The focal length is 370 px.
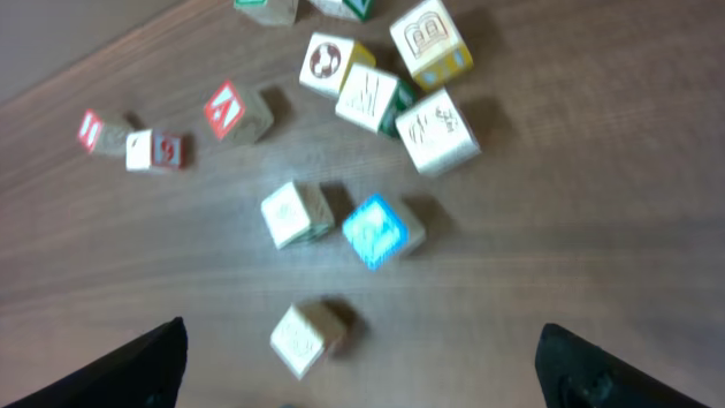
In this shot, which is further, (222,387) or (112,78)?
(112,78)

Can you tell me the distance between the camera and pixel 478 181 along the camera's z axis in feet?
0.68

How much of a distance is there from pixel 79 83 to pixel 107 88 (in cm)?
5.4

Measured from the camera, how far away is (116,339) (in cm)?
35.1

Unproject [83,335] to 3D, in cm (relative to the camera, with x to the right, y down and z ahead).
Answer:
(-28.6, 13.5, 37.8)

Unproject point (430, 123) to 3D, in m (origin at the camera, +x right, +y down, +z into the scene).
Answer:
(0.034, -0.040, 0.188)

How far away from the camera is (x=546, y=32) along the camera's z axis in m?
0.20

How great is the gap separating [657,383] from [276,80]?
271 mm

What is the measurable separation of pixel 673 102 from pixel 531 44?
7.1 cm

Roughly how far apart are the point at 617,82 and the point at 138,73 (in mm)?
387

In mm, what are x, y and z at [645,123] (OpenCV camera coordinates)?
(133, -38, 175)

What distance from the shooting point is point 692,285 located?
0.541ft

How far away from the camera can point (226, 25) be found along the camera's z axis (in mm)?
303

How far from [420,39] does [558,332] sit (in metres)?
0.16

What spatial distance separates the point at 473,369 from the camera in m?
0.21

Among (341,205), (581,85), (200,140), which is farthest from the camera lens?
(200,140)

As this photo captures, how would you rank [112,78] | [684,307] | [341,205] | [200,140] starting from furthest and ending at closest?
[112,78], [200,140], [341,205], [684,307]

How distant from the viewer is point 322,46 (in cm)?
22.0

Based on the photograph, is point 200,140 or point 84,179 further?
point 84,179

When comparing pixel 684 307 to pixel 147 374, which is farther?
pixel 684 307

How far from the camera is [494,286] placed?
20.2 centimetres

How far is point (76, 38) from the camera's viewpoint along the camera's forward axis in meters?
0.38

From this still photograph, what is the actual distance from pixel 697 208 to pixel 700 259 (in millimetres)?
23
